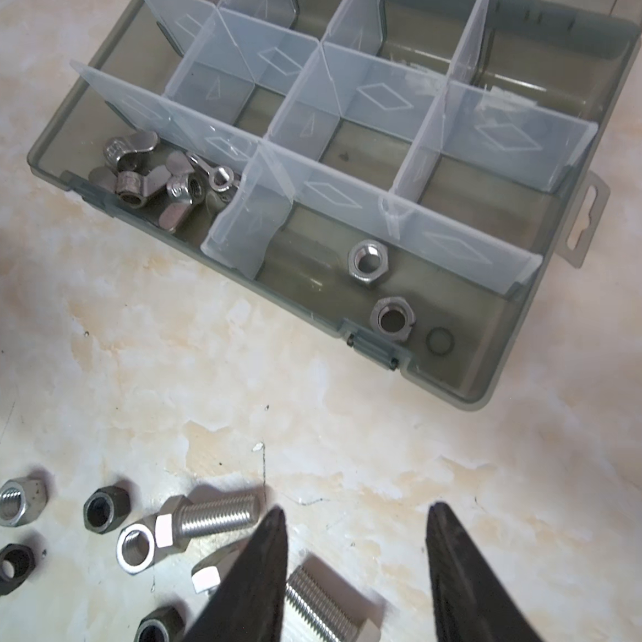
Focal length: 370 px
- To stop the hex nut at (20, 501) from being pushed sideways into the silver bolt at (351, 638), which side of the hex nut at (20, 501) should a stopper go on, right or left, as the camera sees it?
(A) left
(B) right
- B
- If the box drawn around the hex nut at (20, 501) is expanded until it covers the silver bolt at (351, 638) too, which vertical edge of the box stays where it was, the right or left one?
(A) right
(B) left
- B
